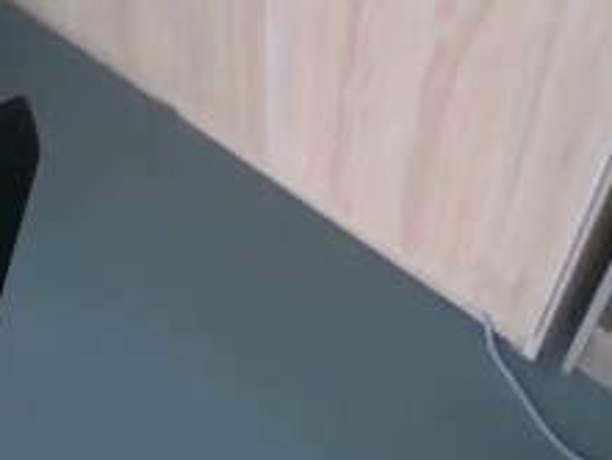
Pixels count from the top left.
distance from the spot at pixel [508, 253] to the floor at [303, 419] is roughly 298 millimeters
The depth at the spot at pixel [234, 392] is 1063 millimeters.
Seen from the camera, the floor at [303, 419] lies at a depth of 1048 millimeters.
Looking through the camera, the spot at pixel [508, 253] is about 975 millimeters away.
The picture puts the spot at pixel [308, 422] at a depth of 1047 millimeters.
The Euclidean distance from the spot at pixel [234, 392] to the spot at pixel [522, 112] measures 465 millimeters.
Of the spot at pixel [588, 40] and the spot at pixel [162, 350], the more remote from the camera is the spot at pixel [162, 350].
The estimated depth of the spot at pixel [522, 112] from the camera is 840 millimeters.
